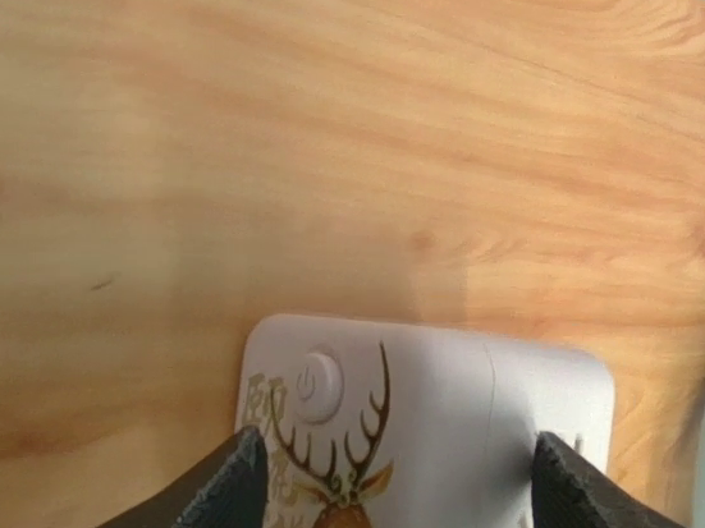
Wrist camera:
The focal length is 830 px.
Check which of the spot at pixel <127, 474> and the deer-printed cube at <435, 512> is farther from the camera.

The spot at pixel <127, 474>

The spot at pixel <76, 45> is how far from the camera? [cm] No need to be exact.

15 cm

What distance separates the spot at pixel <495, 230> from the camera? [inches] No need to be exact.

9 in

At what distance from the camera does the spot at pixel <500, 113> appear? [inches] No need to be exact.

9 in

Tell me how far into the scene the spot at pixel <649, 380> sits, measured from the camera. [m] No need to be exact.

0.28 m

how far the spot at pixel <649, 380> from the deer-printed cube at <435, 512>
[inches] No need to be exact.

7 in

